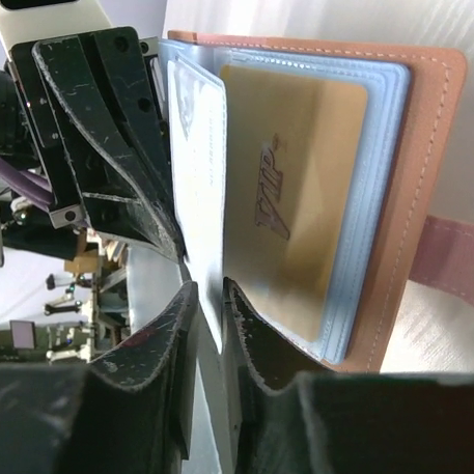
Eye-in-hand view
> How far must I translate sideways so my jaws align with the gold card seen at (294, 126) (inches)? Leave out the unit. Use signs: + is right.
1.1
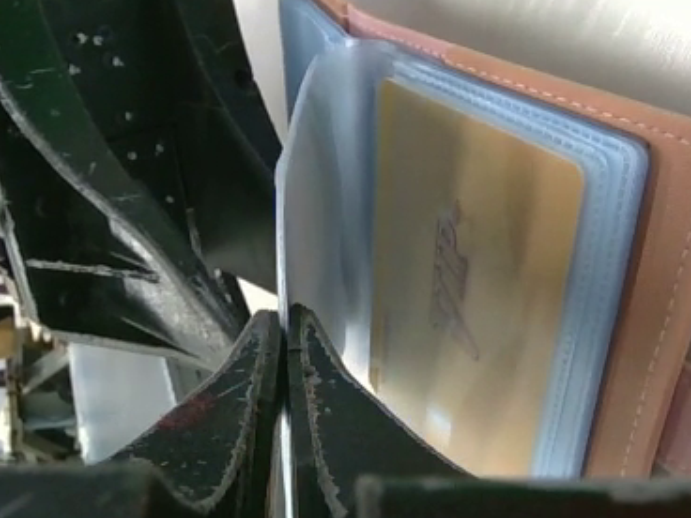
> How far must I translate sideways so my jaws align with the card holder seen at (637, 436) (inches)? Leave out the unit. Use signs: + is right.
2.4
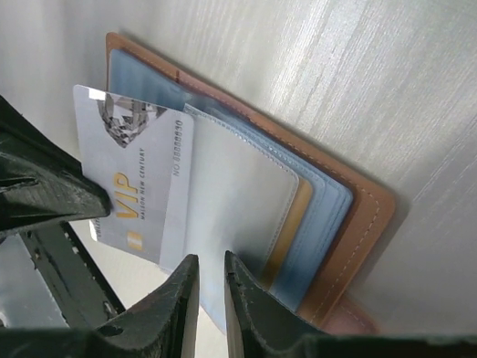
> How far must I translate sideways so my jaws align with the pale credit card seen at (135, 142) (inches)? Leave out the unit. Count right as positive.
-1.3
